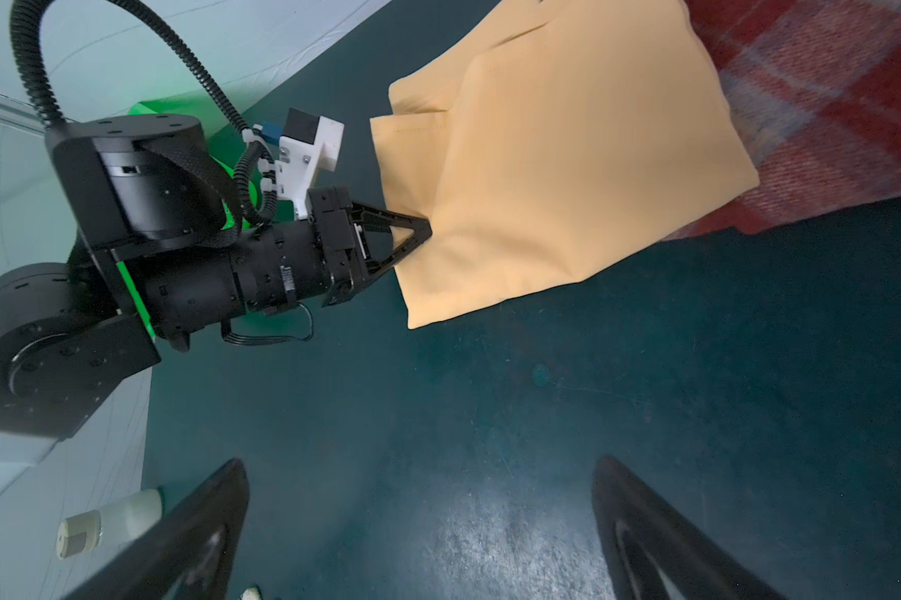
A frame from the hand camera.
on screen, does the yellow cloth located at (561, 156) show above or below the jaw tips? Above
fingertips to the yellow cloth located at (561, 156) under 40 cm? Yes
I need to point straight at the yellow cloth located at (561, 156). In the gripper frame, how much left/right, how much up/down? Right: 9.6 cm, up: 5.2 cm
